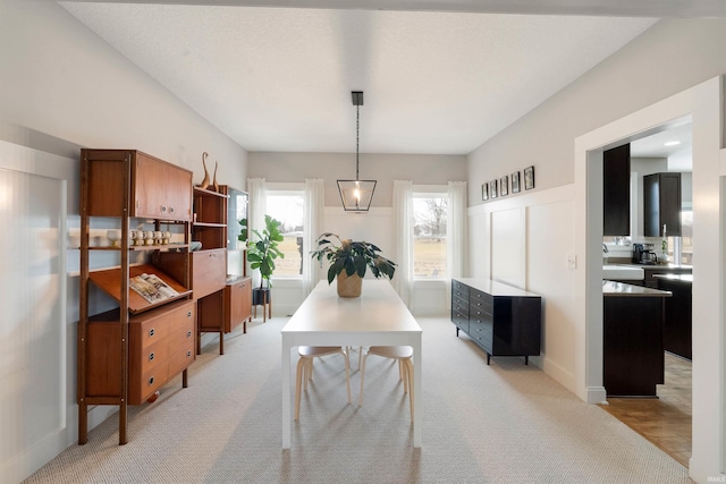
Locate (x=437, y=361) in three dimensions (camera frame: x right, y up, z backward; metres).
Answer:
(0.82, -1.31, -3.64)

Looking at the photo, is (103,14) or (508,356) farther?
(508,356)

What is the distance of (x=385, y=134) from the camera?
468 centimetres

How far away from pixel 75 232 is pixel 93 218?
19 cm

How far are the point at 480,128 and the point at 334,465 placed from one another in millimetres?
4124

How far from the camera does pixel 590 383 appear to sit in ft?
9.12

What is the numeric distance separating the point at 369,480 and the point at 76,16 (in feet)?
11.3

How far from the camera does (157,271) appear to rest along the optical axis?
3018mm

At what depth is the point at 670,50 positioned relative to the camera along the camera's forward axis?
6.83 feet

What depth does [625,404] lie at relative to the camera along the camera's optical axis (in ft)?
9.02

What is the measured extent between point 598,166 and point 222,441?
11.7 ft

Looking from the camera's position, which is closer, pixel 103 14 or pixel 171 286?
pixel 103 14

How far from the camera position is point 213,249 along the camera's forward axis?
366cm

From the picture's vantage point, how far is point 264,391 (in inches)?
115

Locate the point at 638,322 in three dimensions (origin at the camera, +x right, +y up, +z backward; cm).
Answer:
(235, -69, -283)

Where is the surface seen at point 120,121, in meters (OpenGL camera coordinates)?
(-1.94, 0.96, -2.65)

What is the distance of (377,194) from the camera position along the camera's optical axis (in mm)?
5801

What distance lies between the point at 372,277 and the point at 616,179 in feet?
10.9

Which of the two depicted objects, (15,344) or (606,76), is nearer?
(15,344)

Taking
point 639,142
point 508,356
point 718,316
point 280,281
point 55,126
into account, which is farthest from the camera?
point 280,281

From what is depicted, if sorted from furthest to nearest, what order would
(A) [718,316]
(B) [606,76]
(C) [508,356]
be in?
(C) [508,356] > (B) [606,76] > (A) [718,316]

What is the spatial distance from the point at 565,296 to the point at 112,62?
14.1 feet

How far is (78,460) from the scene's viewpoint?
6.66ft
